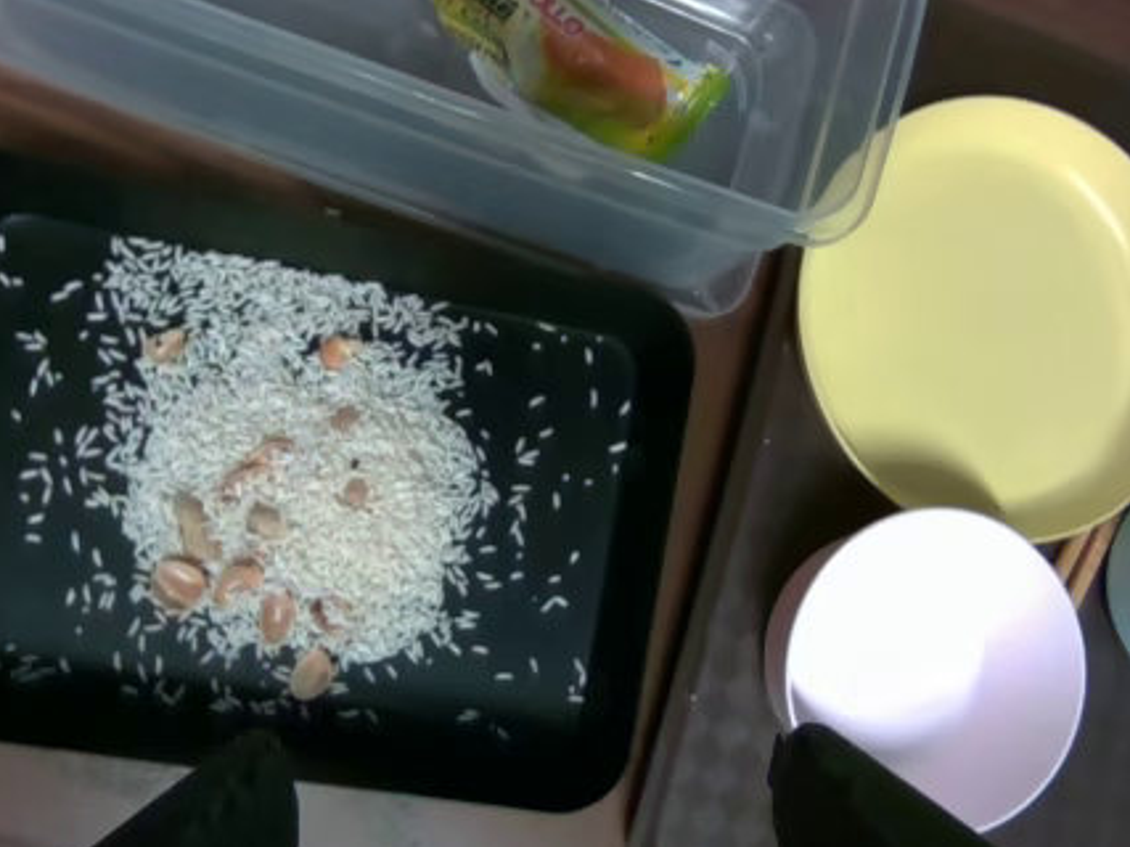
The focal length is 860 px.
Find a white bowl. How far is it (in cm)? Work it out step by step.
Location: (922, 631)
Opposite edges: (798, 572), (1077, 724)
Size in pixels = sqrt((1077 - 798)^2 + (724 - 572)^2) = 318 px
Real size ≈ 12.5 cm
Depth = focal length * real size / size in pixels = 860 * 12.5 / 318 = 33.8 cm
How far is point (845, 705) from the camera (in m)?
0.350
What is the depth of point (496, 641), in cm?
33.1
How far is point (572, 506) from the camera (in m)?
0.339
